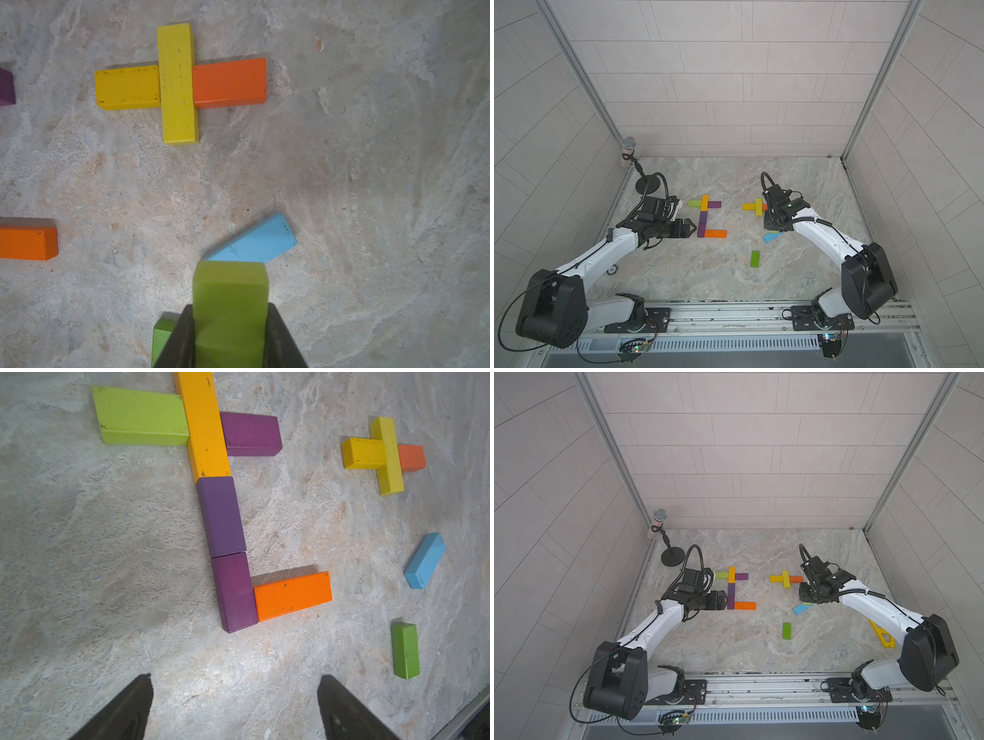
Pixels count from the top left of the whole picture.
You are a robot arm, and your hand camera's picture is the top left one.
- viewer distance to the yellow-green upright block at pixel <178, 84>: 17.7 cm
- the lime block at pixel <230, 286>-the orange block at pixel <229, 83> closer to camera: the lime block
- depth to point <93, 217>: 19.8 cm
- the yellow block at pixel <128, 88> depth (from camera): 17.9 cm
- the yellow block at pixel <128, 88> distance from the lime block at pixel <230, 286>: 18.4 cm
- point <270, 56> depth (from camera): 18.8 cm
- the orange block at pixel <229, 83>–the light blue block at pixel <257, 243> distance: 12.8 cm
